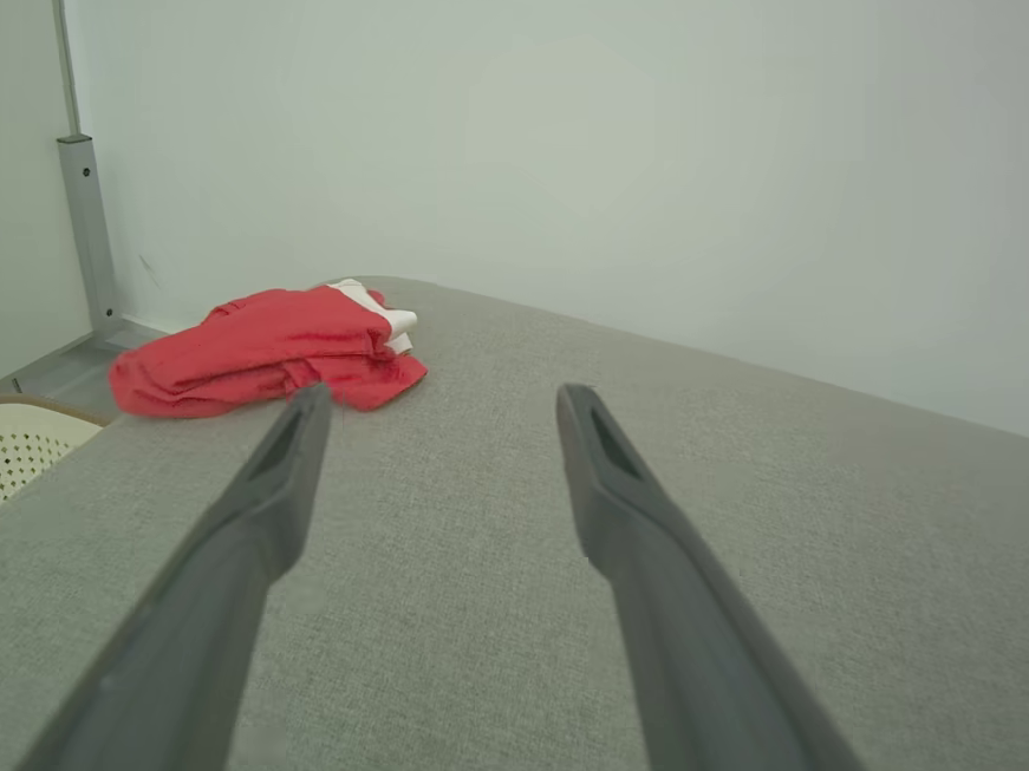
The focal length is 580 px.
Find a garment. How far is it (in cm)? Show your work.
Location: (281, 339)
Edges: (124, 353), (410, 343)
Apparent size = √((410 − 124)² + (353 − 343)²) = 286 px
True size ≈ 19.0 cm
Depth = focal length × true size / apparent size = 580 × 19.0 / 286 = 38.5 cm
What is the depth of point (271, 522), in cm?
7.9
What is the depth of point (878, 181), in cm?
56.0
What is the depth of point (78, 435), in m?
0.65
